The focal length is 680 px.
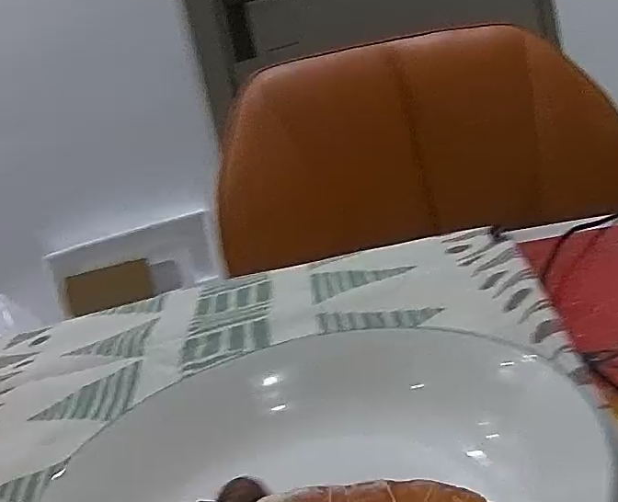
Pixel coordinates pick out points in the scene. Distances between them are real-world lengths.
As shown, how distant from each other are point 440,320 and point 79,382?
23.2 cm

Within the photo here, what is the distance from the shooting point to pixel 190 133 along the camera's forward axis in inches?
67.36

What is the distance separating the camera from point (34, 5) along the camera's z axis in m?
1.611

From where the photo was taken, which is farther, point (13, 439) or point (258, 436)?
point (13, 439)

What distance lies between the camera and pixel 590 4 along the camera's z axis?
4.538 ft

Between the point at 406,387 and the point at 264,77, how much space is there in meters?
0.575

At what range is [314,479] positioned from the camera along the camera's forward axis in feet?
0.874

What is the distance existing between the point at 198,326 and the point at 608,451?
324mm

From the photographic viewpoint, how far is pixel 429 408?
0.272 metres

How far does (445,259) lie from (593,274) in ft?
0.347

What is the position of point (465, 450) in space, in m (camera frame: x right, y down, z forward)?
(0.059, 0.075, 0.249)

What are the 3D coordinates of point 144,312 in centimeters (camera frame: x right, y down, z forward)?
(-12.8, 4.5, 52.3)

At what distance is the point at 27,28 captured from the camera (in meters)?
1.627

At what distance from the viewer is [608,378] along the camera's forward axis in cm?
29.7

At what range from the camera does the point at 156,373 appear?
15.94 inches

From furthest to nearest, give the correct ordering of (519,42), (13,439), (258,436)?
1. (519,42)
2. (13,439)
3. (258,436)

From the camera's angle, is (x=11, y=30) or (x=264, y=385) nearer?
(x=264, y=385)

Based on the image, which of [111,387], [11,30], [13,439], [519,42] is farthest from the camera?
[11,30]

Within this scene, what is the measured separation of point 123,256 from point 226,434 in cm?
154.3

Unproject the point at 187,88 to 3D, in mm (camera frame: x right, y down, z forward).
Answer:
(-307, -411, 1680)

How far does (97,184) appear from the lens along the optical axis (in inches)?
68.74

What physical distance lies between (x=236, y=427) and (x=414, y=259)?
0.239m

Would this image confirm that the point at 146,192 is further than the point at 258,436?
Yes
